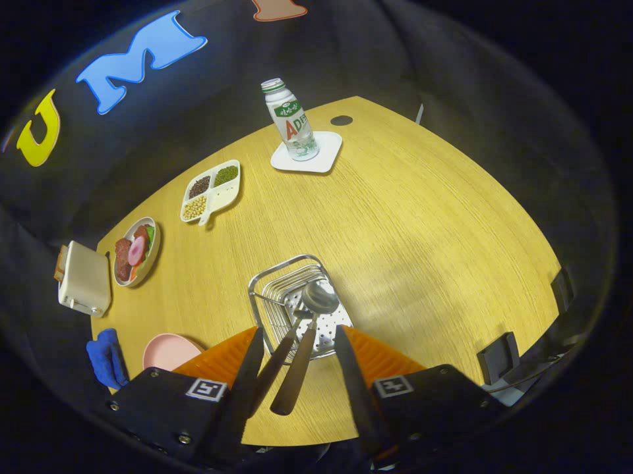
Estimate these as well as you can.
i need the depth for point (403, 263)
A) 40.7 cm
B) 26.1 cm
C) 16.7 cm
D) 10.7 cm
B
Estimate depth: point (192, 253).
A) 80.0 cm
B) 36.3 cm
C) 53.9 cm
B
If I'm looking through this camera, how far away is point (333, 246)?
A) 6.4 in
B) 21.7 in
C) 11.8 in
C
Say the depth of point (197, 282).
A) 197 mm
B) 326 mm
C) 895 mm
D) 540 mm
B
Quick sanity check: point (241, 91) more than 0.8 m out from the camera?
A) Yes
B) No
B
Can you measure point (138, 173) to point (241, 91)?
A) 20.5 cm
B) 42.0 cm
B
